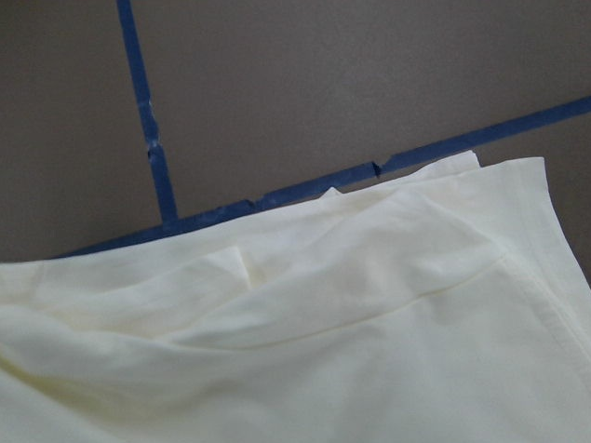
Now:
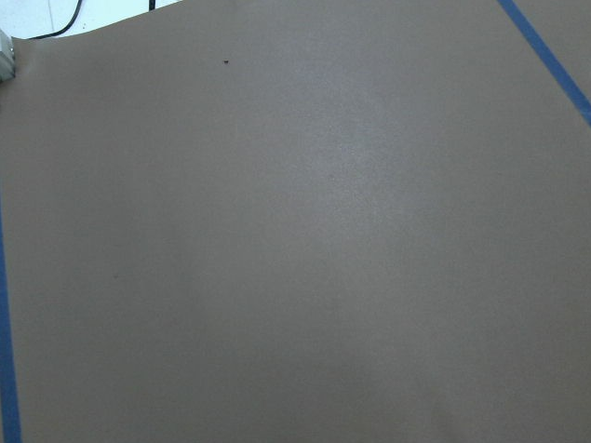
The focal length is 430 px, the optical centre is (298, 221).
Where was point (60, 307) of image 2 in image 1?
out of view
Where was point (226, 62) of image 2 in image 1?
out of view
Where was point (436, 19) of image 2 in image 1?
out of view
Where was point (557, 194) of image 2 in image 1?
out of view
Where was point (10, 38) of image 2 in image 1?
out of view
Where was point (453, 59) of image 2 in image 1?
out of view
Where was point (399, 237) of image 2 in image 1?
out of view
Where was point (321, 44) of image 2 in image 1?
out of view
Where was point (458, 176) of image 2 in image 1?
out of view
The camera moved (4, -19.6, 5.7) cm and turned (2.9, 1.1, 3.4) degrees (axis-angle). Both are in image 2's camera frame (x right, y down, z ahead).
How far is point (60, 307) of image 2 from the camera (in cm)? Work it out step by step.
Same point in image 1: out of view, so can't triangulate
Depth ≈ 26.6 cm
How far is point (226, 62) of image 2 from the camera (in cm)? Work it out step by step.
Same point in image 1: out of view, so can't triangulate
Depth ≈ 33.3 cm
